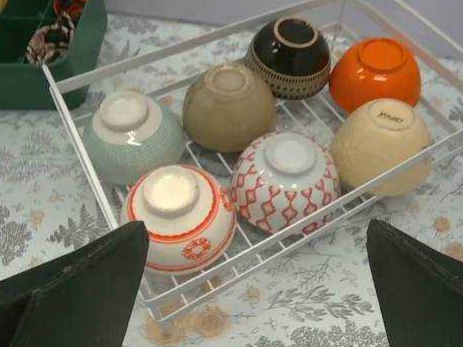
Q: In this wrist-camera shot, is the rack @ (236,262) to the right or the left of the orange bowl @ (378,68)?
A: Left
Q: Take the orange bowl @ (378,68) as the reference point: in the frame, is the rack @ (236,262) up or down from it?
A: Down
Q: Does forward motion of 56 cm put the gripper's fingertips on the far side of the point level with the orange bowl @ (378,68)?
A: Yes
